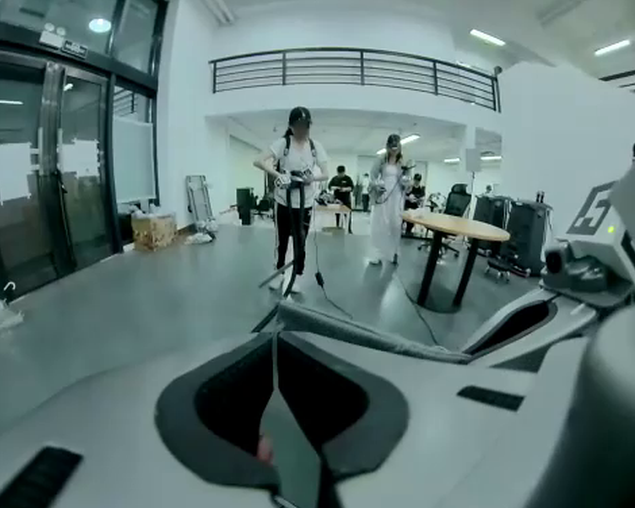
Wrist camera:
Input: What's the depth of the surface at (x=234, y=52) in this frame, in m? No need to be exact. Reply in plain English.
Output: From the lens, the surface at (x=234, y=52) is about 2.7 m away.
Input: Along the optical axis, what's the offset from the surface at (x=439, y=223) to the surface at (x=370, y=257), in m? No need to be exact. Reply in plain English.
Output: The front-to-back separation from the surface at (x=439, y=223) back to the surface at (x=370, y=257) is 1.3 m.
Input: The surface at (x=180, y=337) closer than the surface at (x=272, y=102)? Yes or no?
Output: Yes
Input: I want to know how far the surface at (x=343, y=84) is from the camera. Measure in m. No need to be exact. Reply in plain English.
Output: Seen from the camera, the surface at (x=343, y=84) lies at a depth of 3.0 m.
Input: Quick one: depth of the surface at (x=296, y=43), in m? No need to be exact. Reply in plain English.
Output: The range from the camera to the surface at (x=296, y=43) is 2.7 m.
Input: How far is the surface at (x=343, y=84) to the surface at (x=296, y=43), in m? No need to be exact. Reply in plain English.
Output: In the real scene, the surface at (x=343, y=84) and the surface at (x=296, y=43) are separated by 1.3 m, point to point.
